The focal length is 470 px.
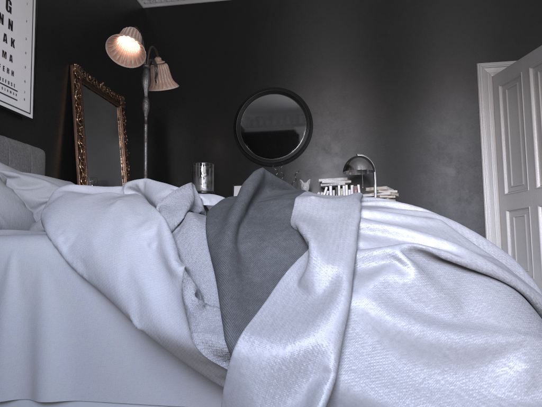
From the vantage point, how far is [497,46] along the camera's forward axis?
16.9 feet

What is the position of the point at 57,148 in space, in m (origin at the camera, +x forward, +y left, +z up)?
(3.93, 1.79, 0.54)

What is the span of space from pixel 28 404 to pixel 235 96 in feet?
14.7

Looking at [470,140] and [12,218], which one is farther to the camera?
[470,140]

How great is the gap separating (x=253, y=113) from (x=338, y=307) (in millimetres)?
4576

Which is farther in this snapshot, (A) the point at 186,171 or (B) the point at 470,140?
(A) the point at 186,171

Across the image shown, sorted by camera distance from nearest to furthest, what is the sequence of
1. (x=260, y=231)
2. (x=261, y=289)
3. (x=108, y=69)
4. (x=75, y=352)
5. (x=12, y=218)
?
(x=261, y=289)
(x=260, y=231)
(x=75, y=352)
(x=12, y=218)
(x=108, y=69)

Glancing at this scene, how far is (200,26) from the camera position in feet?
18.6

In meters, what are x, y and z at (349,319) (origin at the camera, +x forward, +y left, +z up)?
(1.13, -0.19, -0.26)

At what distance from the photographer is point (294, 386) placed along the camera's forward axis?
106cm

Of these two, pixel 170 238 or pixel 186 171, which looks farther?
pixel 186 171

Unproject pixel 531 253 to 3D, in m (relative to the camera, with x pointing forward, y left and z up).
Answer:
(4.55, -2.52, -0.39)

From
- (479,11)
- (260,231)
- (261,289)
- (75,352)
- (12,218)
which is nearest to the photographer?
(261,289)

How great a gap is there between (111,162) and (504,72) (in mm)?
4156

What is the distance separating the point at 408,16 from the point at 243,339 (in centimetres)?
518

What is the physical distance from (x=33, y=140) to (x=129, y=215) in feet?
8.33

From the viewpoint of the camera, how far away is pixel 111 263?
4.62ft

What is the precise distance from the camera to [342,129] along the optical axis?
5328 millimetres

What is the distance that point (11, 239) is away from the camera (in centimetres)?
162

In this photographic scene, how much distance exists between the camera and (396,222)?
1423mm

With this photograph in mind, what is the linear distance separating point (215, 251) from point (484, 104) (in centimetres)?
471

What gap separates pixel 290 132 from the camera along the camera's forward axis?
5379mm

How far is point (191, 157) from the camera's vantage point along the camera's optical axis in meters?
5.55
